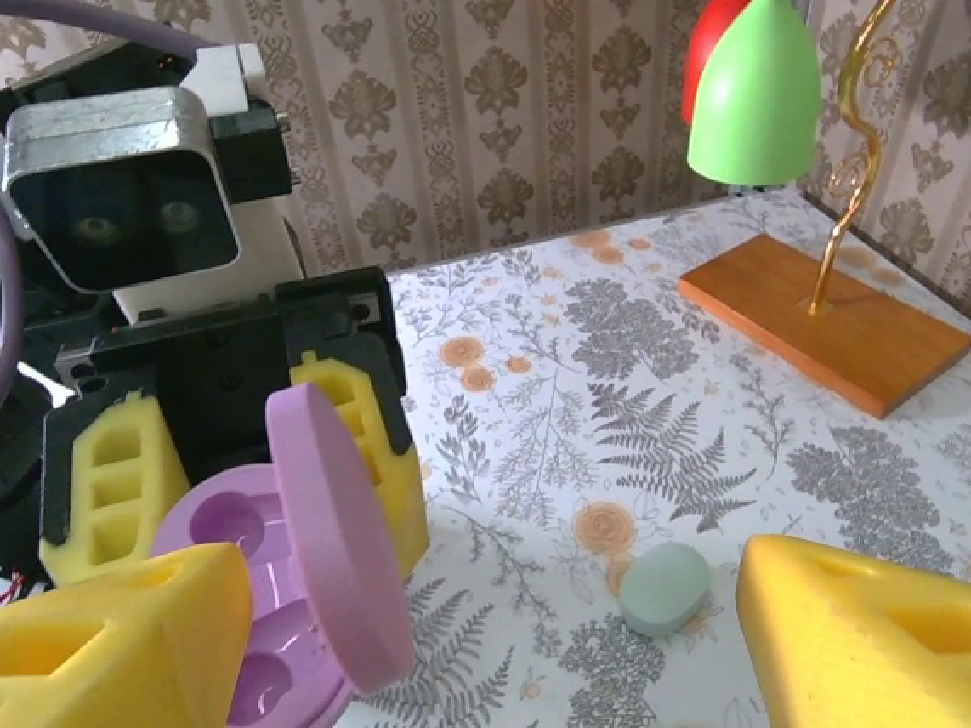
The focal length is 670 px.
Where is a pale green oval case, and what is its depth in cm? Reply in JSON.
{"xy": [667, 587], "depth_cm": 38.8}
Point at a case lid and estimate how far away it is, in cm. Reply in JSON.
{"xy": [337, 543], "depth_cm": 11.0}
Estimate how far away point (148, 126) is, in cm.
14.2
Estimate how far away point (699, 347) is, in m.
0.581
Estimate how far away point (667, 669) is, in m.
0.377
